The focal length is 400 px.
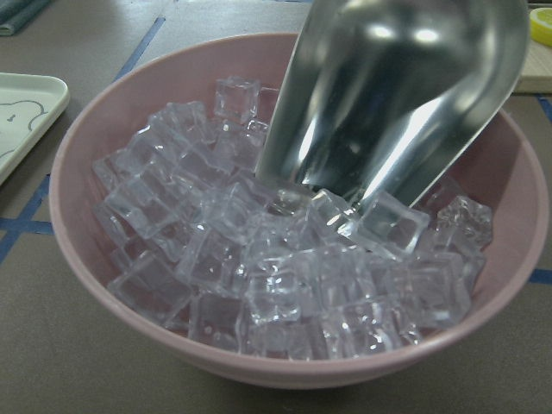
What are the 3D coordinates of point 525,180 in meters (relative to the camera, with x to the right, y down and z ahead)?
(0.104, -0.012, 0.168)

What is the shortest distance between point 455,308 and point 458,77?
0.328 feet

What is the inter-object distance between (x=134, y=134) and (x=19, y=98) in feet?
0.720

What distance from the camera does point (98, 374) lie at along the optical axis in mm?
200

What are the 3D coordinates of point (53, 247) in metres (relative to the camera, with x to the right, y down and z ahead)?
(-0.140, 0.024, 0.252)

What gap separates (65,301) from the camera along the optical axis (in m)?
0.227

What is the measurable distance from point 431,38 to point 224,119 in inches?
4.78

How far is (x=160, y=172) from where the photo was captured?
0.653ft

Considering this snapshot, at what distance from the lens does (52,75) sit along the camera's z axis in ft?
1.275

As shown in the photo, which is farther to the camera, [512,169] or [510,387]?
[510,387]

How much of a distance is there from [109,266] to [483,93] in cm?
17.4

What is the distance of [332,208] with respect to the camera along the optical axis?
18.7cm

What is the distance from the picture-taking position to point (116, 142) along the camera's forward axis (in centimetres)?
20.5

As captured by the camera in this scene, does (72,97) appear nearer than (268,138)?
No

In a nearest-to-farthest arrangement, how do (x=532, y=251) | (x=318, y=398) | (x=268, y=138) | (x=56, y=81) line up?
(x=532, y=251) → (x=318, y=398) → (x=268, y=138) → (x=56, y=81)

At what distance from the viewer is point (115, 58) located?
1.356 ft

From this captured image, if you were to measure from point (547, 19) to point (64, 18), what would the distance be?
0.535m

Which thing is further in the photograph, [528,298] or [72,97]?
[72,97]

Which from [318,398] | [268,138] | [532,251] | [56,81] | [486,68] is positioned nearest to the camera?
[532,251]

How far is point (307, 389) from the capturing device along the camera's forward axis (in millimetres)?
196

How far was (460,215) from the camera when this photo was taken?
18.6cm

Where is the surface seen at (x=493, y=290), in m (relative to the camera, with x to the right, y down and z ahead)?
(0.079, 0.029, 0.145)

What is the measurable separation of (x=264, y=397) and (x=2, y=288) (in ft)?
0.539
